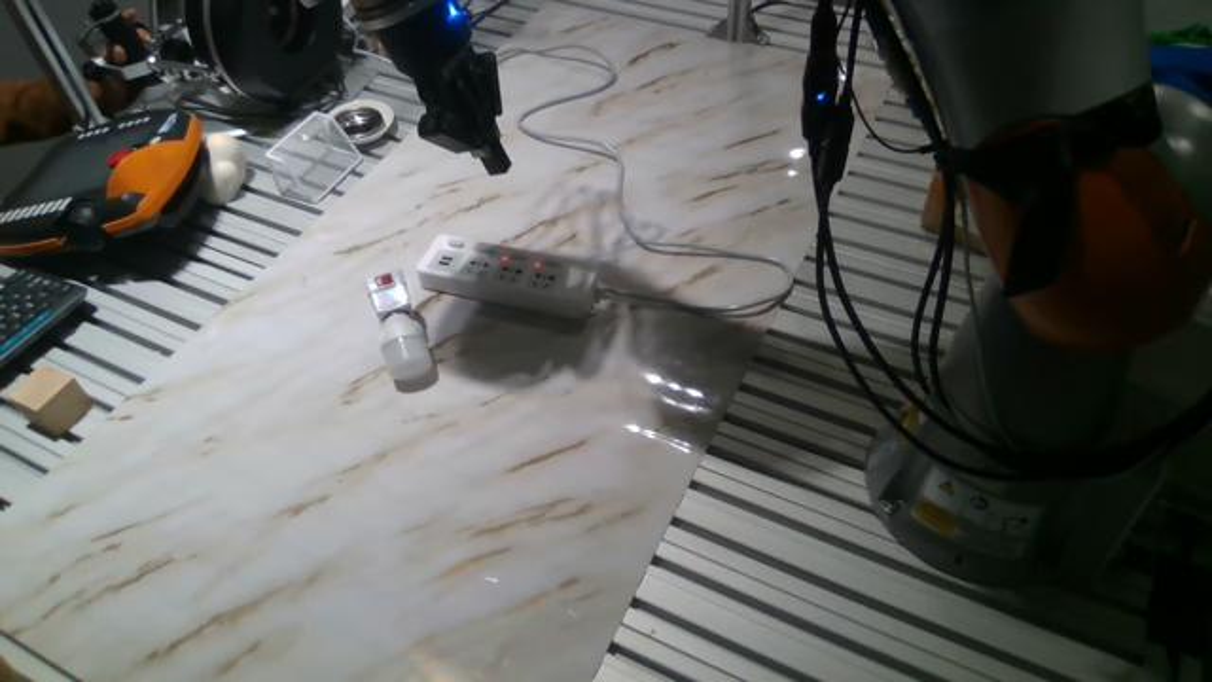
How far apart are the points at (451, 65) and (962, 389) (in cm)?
51.3
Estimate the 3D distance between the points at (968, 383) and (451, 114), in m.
0.50
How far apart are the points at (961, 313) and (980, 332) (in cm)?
2.5
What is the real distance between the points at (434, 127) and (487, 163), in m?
0.08
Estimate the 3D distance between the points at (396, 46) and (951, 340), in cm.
51.9
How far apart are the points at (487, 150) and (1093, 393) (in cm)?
55.3
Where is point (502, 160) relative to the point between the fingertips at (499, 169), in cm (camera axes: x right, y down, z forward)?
0.4, -0.8, -0.4
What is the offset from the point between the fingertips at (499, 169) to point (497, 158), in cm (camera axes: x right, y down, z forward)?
0.1, -0.6, -2.2
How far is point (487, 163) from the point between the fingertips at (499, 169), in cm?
2.5
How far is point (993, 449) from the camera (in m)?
0.68
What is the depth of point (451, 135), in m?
0.77
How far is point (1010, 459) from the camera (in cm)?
67.2
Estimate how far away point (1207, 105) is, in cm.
55.1
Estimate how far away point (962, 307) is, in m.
0.70
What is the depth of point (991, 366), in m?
0.67
